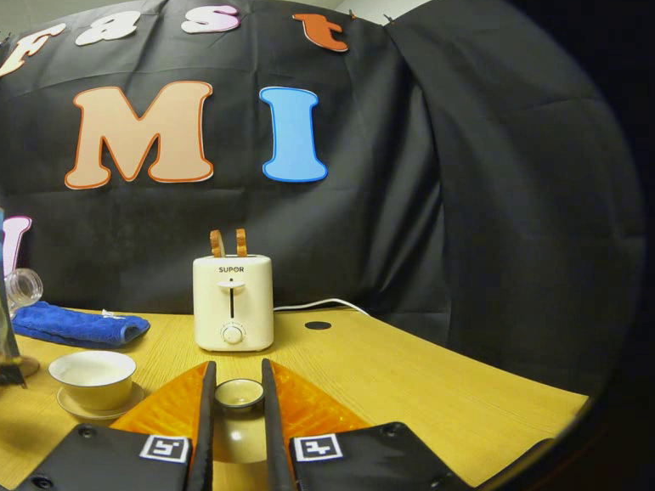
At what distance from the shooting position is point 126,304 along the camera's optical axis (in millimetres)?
532

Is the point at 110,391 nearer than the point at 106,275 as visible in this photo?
Yes

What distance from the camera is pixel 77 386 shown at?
12.3cm

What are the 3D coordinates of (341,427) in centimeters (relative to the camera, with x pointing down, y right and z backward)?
(7.4, 1.2, -7.9)

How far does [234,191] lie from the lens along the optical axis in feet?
2.08

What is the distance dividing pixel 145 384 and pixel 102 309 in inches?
17.48

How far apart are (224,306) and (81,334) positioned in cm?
25.7

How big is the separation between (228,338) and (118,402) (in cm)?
22.2

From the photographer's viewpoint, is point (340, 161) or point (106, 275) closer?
point (106, 275)

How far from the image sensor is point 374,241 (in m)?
0.71

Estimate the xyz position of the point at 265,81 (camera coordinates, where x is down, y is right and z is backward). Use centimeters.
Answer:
(-56.3, -14.2, -66.5)

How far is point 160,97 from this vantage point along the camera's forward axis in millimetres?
539

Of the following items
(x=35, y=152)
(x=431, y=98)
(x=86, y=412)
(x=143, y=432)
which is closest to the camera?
(x=143, y=432)

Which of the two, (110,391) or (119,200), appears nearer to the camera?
(110,391)

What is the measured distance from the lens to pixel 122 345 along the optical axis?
34.0 centimetres

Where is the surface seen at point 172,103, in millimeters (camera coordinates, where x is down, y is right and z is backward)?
(-454, -387, -554)

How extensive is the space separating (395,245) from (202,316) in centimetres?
50.7

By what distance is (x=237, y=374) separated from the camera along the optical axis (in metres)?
0.32

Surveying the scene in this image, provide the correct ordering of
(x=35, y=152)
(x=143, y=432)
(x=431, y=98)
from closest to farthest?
(x=143, y=432)
(x=35, y=152)
(x=431, y=98)

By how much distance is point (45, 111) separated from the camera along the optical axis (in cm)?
37.0

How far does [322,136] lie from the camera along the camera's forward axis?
2.343 feet

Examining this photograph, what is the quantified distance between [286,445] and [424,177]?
2.420 ft

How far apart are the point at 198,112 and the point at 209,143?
11.3 centimetres
